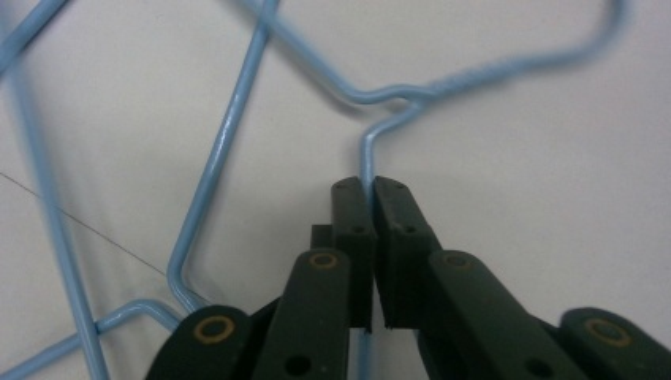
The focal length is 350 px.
Of the surface at 176,219 and the surface at 195,360, the shallower in depth is the surface at 195,360.
From the lens, the surface at 59,214 is about 115 millimeters away.
The surface at 511,84 lies at roughly 113 millimeters from the camera.
